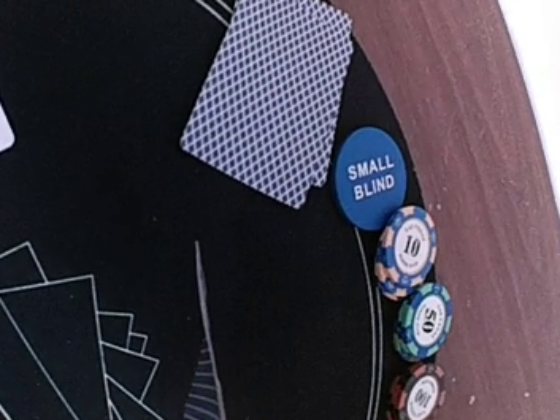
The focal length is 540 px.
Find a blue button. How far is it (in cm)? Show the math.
Position in the image: (368, 165)
Endpoints: (371, 127), (371, 230)
Size in pixels = 230 - 127 = 103 px
Real size ≈ 4.9 cm
Depth = focal length * real size / size in pixels = 540 * 4.9 / 103 = 25.7 cm
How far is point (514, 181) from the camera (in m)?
0.333
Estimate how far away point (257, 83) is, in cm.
21.8
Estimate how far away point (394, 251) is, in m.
0.247
